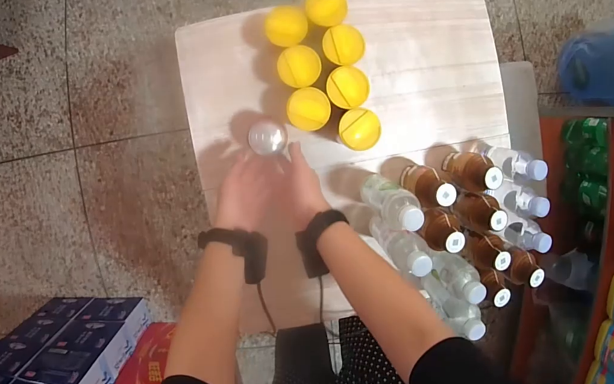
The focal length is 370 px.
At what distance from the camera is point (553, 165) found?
1.046 meters

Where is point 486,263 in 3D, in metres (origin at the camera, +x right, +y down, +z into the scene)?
(0.329, 0.134, 0.615)

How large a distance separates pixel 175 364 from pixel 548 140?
48.38 inches

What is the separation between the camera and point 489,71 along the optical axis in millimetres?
645

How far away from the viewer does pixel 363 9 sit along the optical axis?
628mm

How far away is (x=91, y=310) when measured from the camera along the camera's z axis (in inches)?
44.60

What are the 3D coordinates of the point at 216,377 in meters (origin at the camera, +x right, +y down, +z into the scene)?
(-0.085, 0.180, 0.318)

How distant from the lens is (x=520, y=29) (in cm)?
112.0

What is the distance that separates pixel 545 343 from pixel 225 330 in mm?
1292

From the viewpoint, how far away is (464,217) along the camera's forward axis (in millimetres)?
623

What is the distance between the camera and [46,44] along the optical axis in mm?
1069

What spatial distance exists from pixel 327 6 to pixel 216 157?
327 mm

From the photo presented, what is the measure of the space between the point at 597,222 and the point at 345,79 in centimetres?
114.9

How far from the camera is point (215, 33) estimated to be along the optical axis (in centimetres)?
61.4

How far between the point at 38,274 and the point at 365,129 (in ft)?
4.708

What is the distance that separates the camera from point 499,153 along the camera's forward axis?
0.648 metres

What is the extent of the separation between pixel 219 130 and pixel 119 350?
820 mm

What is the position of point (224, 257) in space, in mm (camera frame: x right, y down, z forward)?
(-96, 78, 423)
